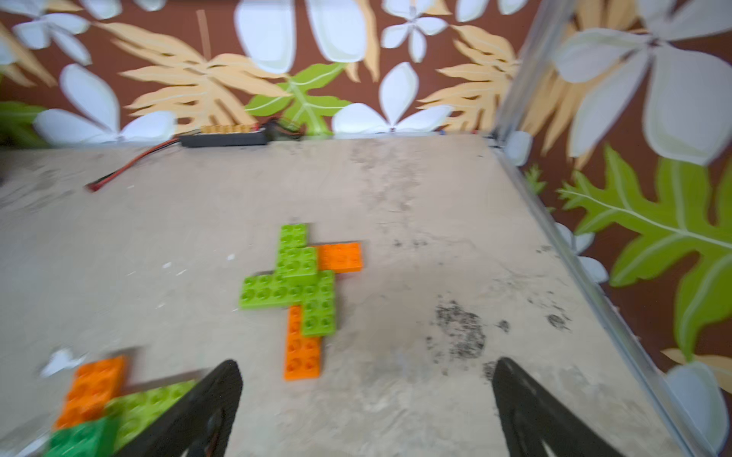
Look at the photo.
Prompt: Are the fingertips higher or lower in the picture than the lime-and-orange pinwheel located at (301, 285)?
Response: Lower

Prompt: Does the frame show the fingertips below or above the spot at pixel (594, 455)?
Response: Above

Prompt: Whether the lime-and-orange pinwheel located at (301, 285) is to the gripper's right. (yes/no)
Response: No

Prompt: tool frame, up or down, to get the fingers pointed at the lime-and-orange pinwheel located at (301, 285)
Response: Down

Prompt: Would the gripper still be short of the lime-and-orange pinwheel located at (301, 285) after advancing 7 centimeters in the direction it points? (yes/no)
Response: Yes

